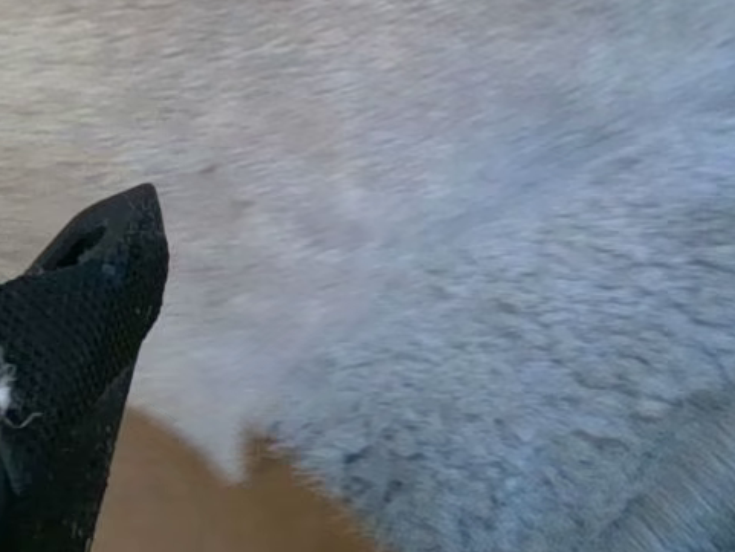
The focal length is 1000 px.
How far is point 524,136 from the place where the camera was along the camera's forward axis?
1.195ft

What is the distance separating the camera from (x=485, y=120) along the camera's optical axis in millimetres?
362

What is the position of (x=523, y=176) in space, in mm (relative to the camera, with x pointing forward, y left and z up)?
(371, -59, 37)

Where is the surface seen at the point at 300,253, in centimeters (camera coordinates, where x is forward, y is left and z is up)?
(40.6, 2.7, 0.9)

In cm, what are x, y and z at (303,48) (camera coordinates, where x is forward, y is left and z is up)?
(35.2, 2.2, 8.0)

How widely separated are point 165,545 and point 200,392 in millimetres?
127

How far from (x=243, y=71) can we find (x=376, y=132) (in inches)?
2.09

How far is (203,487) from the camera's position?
511 mm

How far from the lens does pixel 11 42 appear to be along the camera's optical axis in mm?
362

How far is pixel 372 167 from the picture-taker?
379mm

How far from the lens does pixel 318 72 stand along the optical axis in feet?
1.173

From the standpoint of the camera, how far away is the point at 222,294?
42.3 cm

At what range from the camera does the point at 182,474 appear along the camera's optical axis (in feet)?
1.665

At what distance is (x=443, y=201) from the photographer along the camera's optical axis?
0.384 metres

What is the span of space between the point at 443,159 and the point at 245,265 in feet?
0.315
